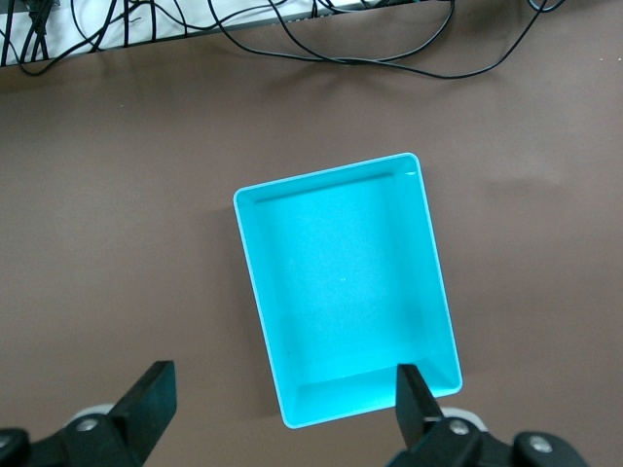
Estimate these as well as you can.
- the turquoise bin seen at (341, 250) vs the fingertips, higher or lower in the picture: Higher
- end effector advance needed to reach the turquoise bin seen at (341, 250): 42 cm
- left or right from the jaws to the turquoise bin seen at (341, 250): Right
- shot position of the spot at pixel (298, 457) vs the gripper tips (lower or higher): Lower
